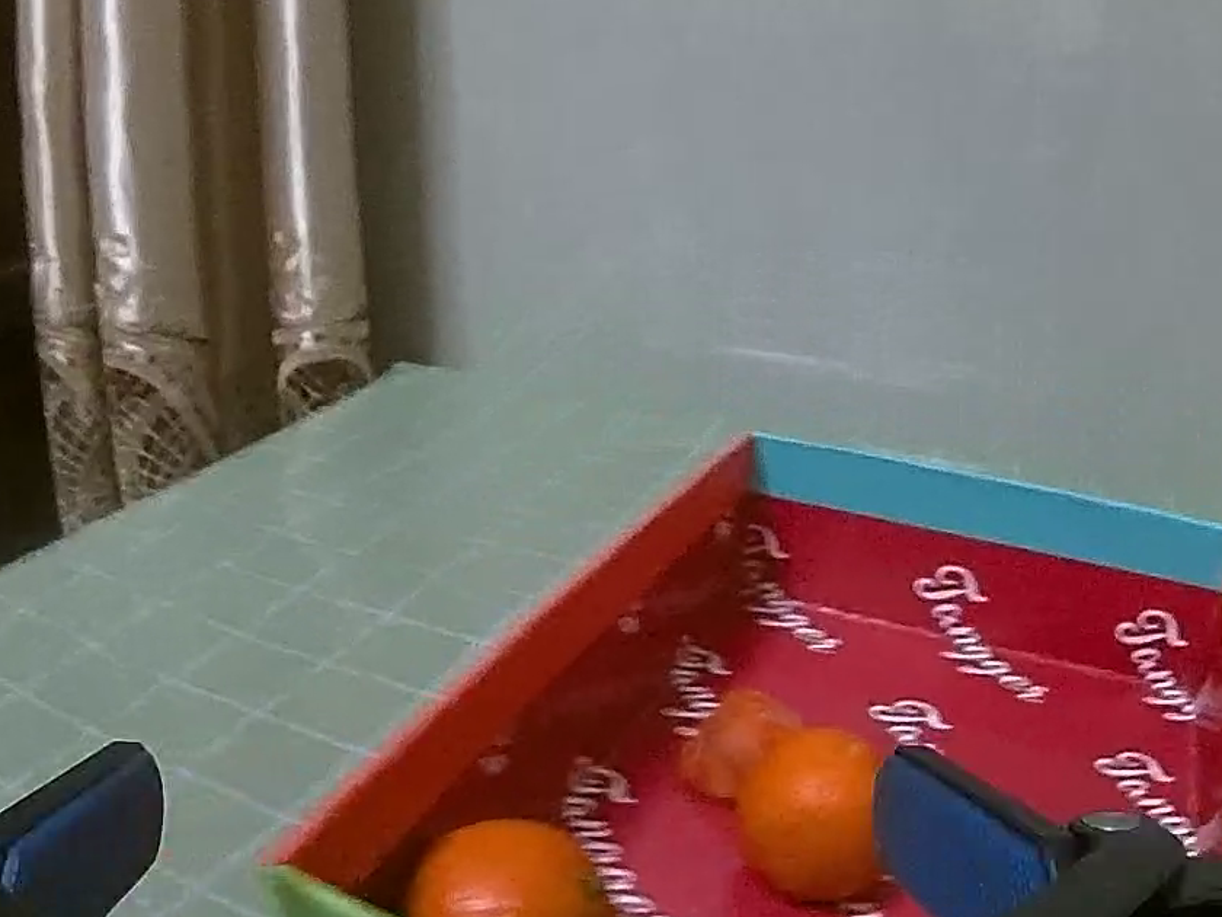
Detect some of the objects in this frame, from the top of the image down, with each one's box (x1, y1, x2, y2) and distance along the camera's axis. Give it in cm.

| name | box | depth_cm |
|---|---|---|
| orange fruit | [679, 687, 800, 801] | 25.8 |
| orange fruit | [736, 728, 882, 904] | 21.6 |

